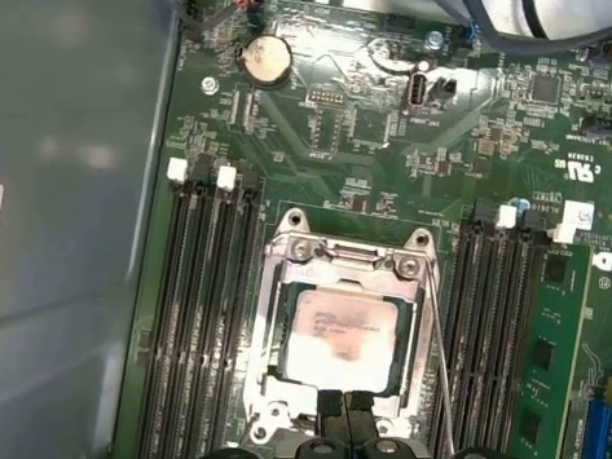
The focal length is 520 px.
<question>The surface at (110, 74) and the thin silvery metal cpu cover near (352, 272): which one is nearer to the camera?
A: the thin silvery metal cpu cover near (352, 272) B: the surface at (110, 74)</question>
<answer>B</answer>
